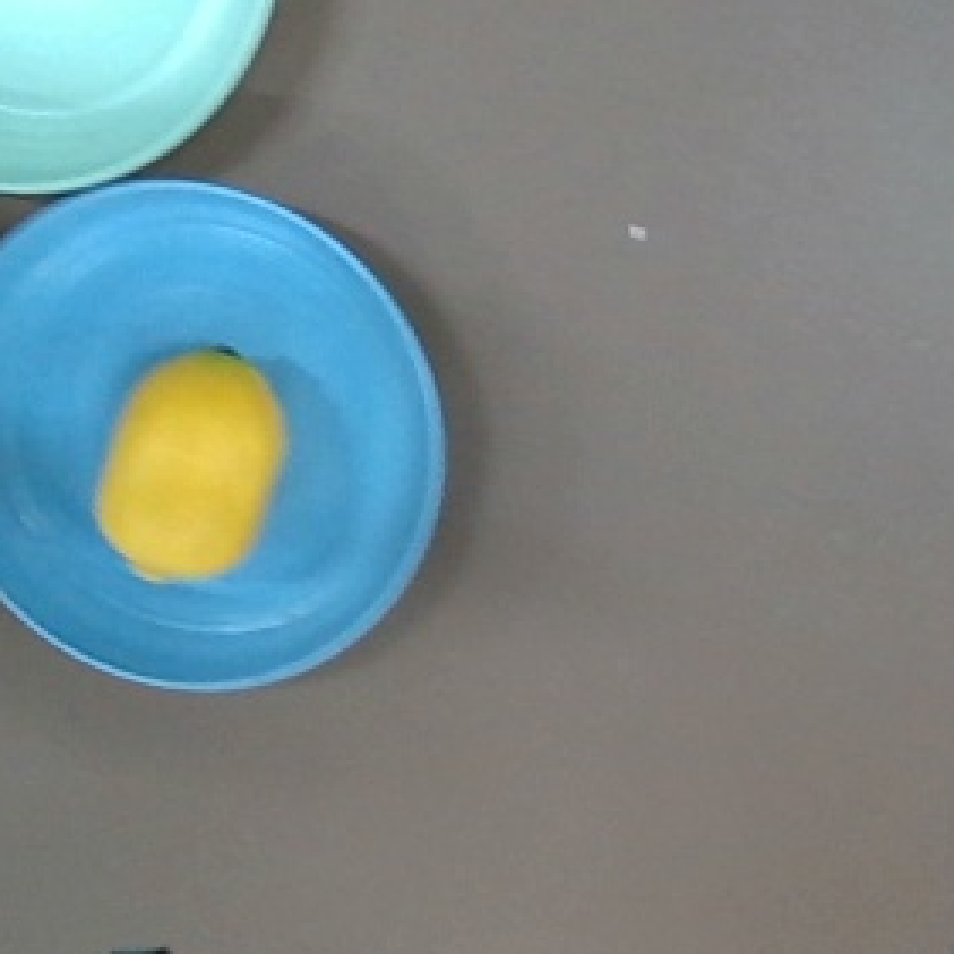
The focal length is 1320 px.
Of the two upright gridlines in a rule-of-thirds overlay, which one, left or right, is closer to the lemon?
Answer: left
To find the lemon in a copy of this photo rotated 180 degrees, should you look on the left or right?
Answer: right
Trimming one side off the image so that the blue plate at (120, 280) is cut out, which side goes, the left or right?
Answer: left
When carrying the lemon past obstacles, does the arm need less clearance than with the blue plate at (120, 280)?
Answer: yes
